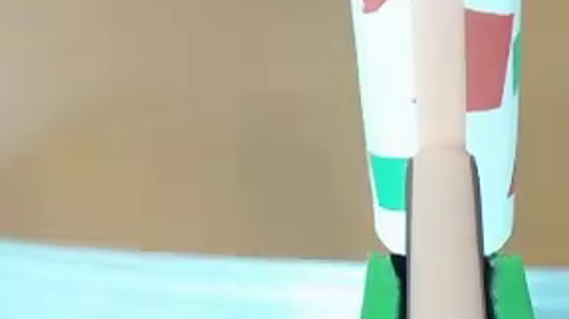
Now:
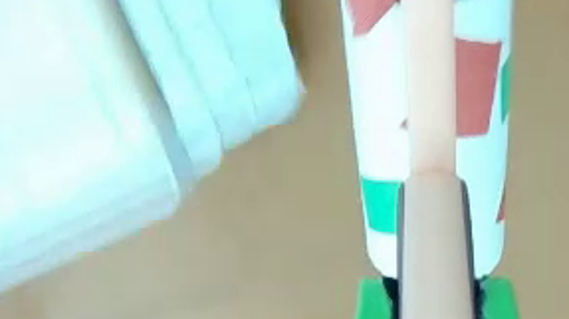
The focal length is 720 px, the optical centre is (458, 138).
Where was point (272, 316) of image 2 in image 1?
[103, 75]
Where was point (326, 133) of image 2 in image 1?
out of view
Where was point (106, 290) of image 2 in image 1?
out of view
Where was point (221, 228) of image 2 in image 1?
out of view
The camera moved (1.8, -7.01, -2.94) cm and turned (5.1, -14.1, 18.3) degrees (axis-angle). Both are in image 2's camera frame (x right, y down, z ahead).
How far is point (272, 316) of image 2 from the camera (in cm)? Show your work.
Match in image 1: (103, 75)
Lens distortion: too large to triangulate
Depth by eye ≈ 47.9 cm
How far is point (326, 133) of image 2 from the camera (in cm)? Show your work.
Match in image 1: out of view, so can't triangulate
Depth by eye ≈ 41.8 cm
